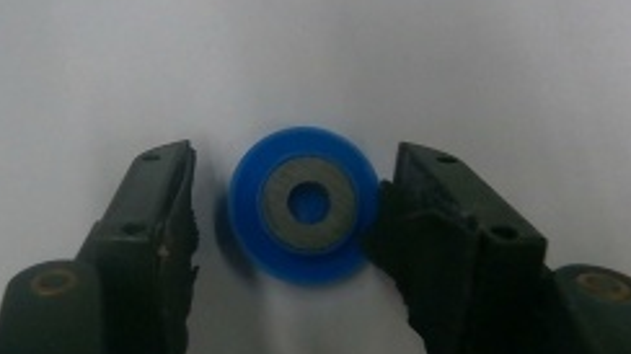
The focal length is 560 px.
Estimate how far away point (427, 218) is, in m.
0.08
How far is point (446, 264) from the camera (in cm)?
7.2
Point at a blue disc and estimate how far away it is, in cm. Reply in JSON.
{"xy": [319, 213], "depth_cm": 10.0}
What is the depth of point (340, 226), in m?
0.09
